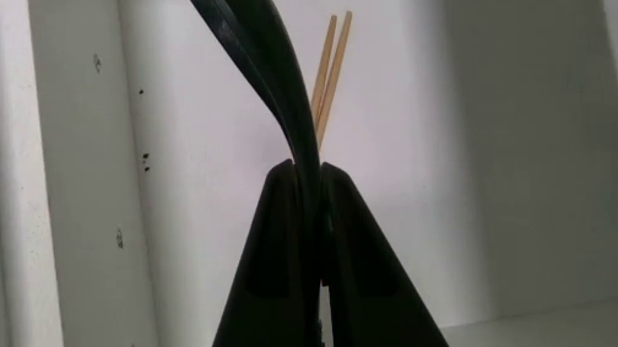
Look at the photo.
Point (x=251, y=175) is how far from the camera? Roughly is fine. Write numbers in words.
Eleven inches
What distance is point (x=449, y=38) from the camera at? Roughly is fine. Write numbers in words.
Twelve inches
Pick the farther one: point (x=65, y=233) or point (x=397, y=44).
Point (x=397, y=44)
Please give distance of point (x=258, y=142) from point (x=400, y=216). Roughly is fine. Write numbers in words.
Five inches
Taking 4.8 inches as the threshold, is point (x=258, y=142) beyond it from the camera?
Yes
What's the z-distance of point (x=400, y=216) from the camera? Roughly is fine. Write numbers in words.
Eleven inches
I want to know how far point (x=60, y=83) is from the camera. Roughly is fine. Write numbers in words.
Six inches
